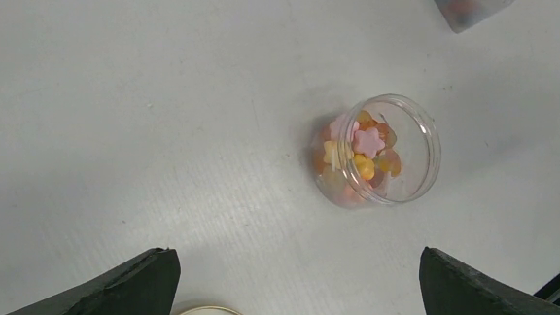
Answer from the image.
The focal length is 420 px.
> What is the depth value of the jar seen at (x=375, y=149), in m? Use a full sentence.
The image puts the jar seen at (x=375, y=149) at a depth of 0.319 m.
> How far do the fingertips need to slide left or right to match up with the jar seen at (x=375, y=149), in m? Use a full sentence.
The lateral move that lines the hand up with the jar seen at (x=375, y=149) is 0.057 m right.
